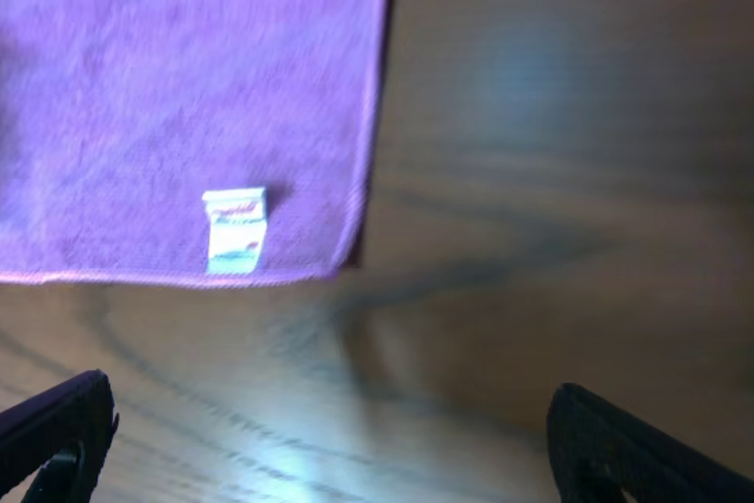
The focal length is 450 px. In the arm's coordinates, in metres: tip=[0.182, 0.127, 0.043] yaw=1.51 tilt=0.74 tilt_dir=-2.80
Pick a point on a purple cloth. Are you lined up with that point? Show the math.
Purple cloth: at (87, 109)
Going straight down, the gripper lands at: (388, 398)
Error right in the image ≈ -0.140 m
Error up in the image ≈ 0.126 m
Image right, in the arm's axes = (cos(yaw), sin(yaw)) = (cos(1.51), sin(1.51)) = (0.061, 0.998)
Image up, in the arm's axes = (-sin(yaw), cos(yaw)) = (-0.998, 0.061)
Move = error right * image right + error up * image up = -0.140 * (0.061, 0.998) + 0.126 * (-0.998, 0.061) = (-0.134, -0.132) m
Goal = tip + move = (0.182, 0.127) + (-0.134, -0.132) = (0.048, -0.005) m
Length of the move = sqrt((-0.134)^2 + (-0.132)^2) = 0.188 m
Lined up (within 0.02 m)? 0.188 >= 0.02, so no
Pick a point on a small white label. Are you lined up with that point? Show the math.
Small white label: at (236, 207)
Going straight down, the gripper lands at: (388, 398)
Error right in the image ≈ -0.055 m
Error up in the image ≈ 0.068 m
Image right, in the arm's axes = (cos(yaw), sin(yaw)) = (cos(1.51), sin(1.51)) = (0.061, 0.998)
Image up, in the arm's axes = (-sin(yaw), cos(yaw)) = (-0.998, 0.061)
Move = error right * image right + error up * image up = -0.055 * (0.061, 0.998) + 0.068 * (-0.998, 0.061) = (-0.071, -0.051) m
Goal = tip + move = (0.182, 0.127) + (-0.071, -0.051) = (0.111, 0.076) m
Length of the move = sqrt((-0.071)^2 + (-0.051)^2) = 0.087 m
Lined up (within 0.02 m)? 0.087 >= 0.02, so no
